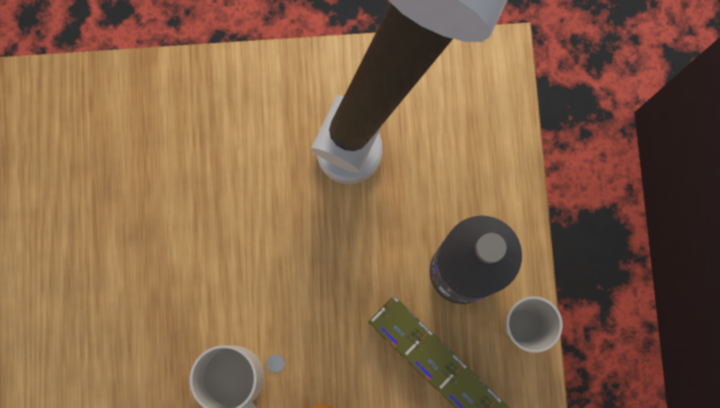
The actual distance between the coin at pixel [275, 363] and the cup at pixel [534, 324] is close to 0.35 m.
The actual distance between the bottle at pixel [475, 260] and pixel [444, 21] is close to 0.48 m.
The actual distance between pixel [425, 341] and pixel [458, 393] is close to 0.08 m.
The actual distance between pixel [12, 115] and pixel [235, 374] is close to 0.47 m.
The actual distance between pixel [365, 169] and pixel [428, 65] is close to 0.54 m.
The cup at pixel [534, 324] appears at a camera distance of 1.28 m.
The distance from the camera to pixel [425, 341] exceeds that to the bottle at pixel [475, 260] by 0.23 m.
